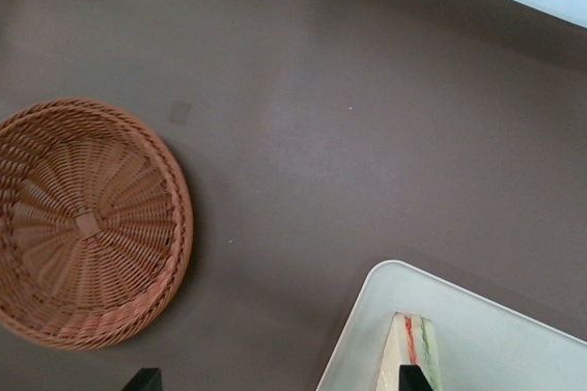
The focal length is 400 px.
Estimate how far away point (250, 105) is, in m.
0.51
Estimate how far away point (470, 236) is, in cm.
48.7
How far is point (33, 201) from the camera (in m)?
0.52
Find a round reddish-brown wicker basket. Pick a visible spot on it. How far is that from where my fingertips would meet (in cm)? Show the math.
Where the fingertips would meet: pixel (278, 353), depth ≈ 16.3 cm
Round reddish-brown wicker basket: pixel (82, 211), depth ≈ 50.9 cm
Ahead = object depth − fingertip depth = 50.9 − 16.3 = 34.6 cm
Right of the fingertips ≈ -27.5 cm
Down from the fingertips ≈ -7.0 cm
Straight-line distance = √(ahead² + right² + down²) = √(34.6² + (-27.5)² + (-7.0)²) = 44.7 cm
